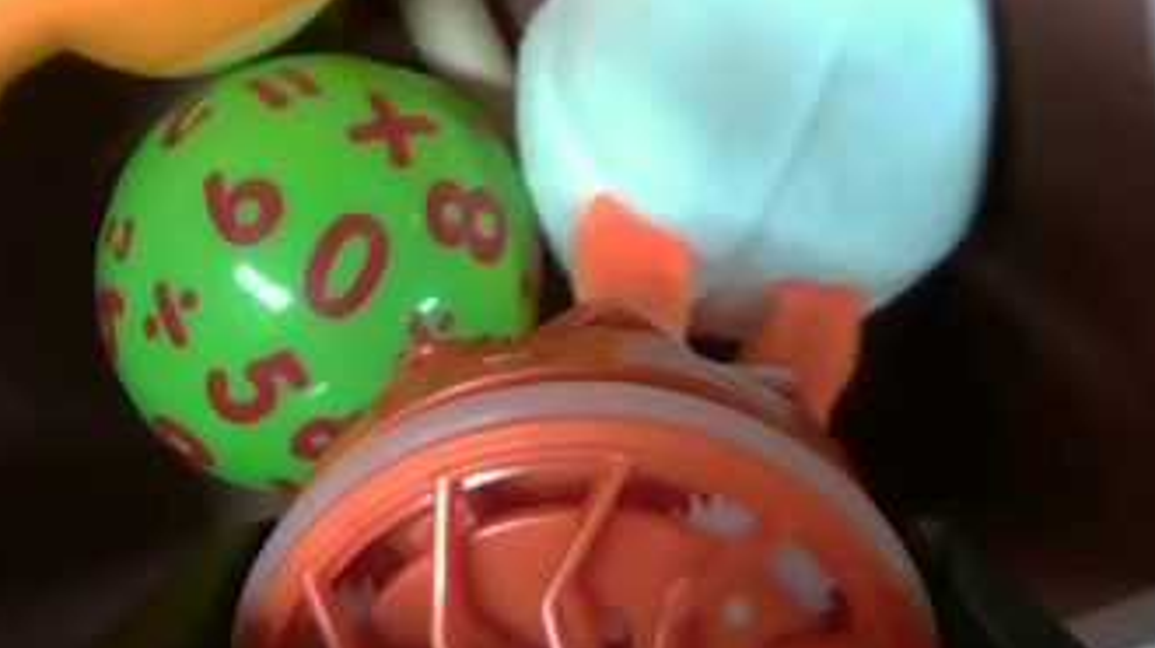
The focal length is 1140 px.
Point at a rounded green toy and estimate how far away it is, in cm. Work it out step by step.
Position in the image: (320, 243)
Opposite edges: (120, 374), (484, 124)
Apparent size = sqrt((484 - 120)**2 + (374 - 124)**2) = 442 px
Actual size ~ 6.0 cm
Distance from the camera = focal length * actual size / apparent size = 1140 * 6.0 / 442 = 15.5 cm
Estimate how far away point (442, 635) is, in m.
0.075
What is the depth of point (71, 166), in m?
0.196
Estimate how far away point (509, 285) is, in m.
0.159
